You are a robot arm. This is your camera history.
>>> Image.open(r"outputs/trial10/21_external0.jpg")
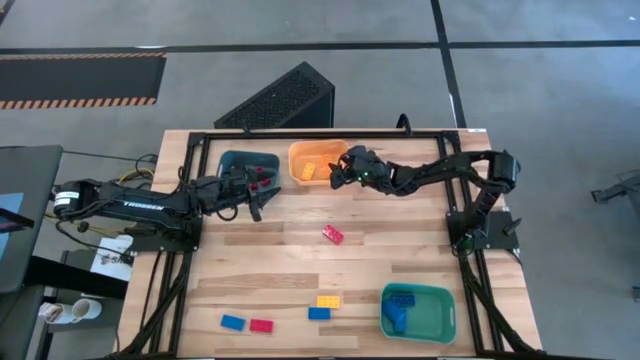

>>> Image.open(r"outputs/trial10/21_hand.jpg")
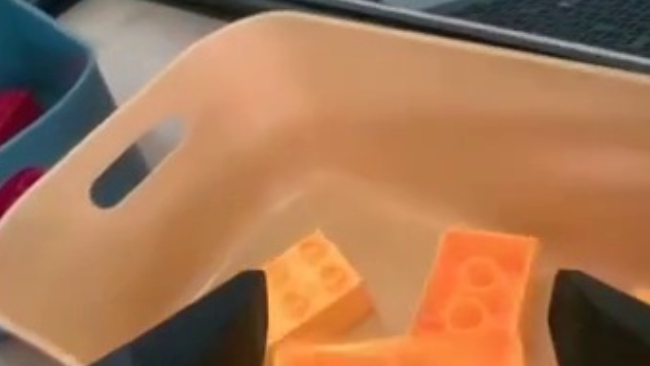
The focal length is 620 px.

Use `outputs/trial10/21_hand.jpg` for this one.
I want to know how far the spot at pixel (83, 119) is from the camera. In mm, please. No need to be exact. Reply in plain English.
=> The spot at pixel (83, 119) has a depth from the camera of 254 millimeters.
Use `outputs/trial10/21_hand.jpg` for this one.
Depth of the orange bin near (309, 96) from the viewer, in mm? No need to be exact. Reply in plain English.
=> The picture puts the orange bin near (309, 96) at a depth of 248 millimeters.
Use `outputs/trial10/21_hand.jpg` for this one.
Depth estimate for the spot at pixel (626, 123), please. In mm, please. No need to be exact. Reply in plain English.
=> The estimated depth of the spot at pixel (626, 123) from the camera is 167 millimeters.
